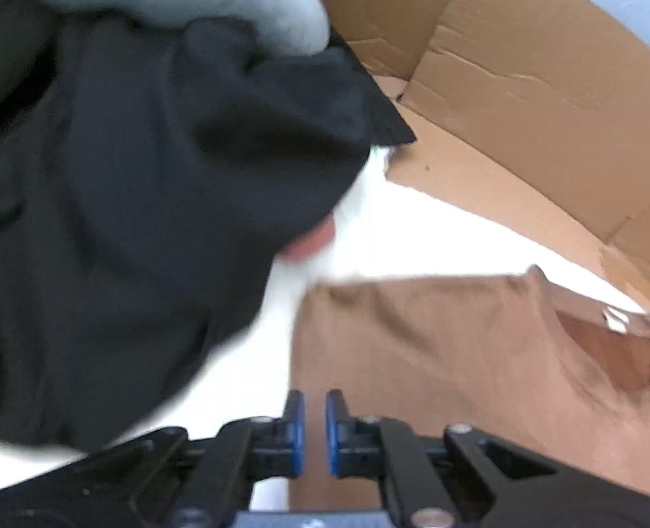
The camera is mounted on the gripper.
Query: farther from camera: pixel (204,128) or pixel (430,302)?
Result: Pixel (430,302)
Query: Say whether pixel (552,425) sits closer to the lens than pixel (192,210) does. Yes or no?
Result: No
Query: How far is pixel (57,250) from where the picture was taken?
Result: 15.0 centimeters
